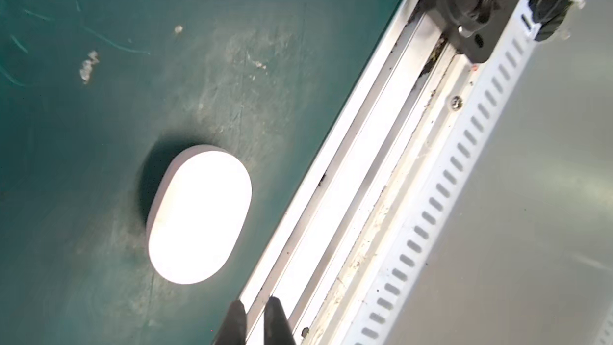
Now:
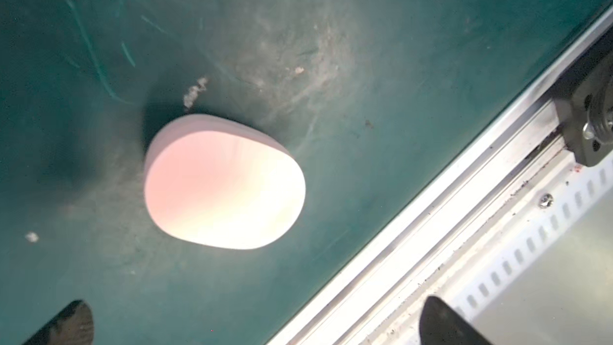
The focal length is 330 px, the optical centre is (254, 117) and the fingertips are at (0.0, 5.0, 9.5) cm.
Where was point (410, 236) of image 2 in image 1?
[341, 163]
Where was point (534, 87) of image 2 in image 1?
[403, 6]
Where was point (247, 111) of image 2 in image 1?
[143, 73]
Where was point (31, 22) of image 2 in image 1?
out of view
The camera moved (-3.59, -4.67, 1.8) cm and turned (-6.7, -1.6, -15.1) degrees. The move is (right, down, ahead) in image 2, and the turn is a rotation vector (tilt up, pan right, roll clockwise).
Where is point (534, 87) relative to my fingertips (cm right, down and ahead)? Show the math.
Same point in image 1: (403, 6)
Lens distortion: small
Without the rotation = (403, 6) rotated by (6.7, 1.6, 15.1) degrees = (451, 7)
Disparity in x = 451 - 534 = -83 px
Pixels from centre = 451 - 254 = 197 px
Depth = (focal length * move right - pixels from centre * move ahead) / disparity = (330 * (-3.59) - 197 * 1.8) / (-83) = (-1184.7 - 354.6) / (-83) = -1539.3 / (-83) = 18.5 cm
Right of the camera = (x - centre x) * depth / focal length = (534 - 254) * 18.5 / 330 = 15.7 cm
Down from the camera = (y - centre y) * depth / focal length = (87 - 117) * 18.5 / 330 = -1.7 cm
From the fingertips = (right, down, depth) - fingertips = (15.7, -1.7, 18.5) - (0.0, 5.0, 9.5) = (15.7, -6.7, 9.0) cm
Would the fingertips close on that exact spot? no
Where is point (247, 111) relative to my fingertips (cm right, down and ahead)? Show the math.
Same point in image 1: (143, 73)
Lens distortion: small
Without the rotation = (143, 73) rotated by (6.7, 1.6, 15.1) degrees = (171, 7)
Disparity in y = 7 - 111 = -104 px
Pixels from centre = 7 - 117 = -110 px
Depth = (focal length * move down - pixels from centre * move ahead) / disparity = (330 * (-4.67) - (-110) * 1.8) / (-104) = (-1541.1 - (-198)) / (-104) = -1343.1 / (-104) = 12.9 cm
Right of the camera = (x - centre x) * depth / focal length = (247 - 254) * 12.9 / 330 = -0.3 cm
Down from the camera = (y - centre y) * depth / focal length = (111 - 117) * 12.9 / 330 = -0.2 cm
From the fingertips = (right, down, depth) - fingertips = (-0.3, -0.2, 12.9) - (0.0, 5.0, 9.5) = (-0.3, -5.2, 3.4) cm
Would the fingertips close on that exact spot? no
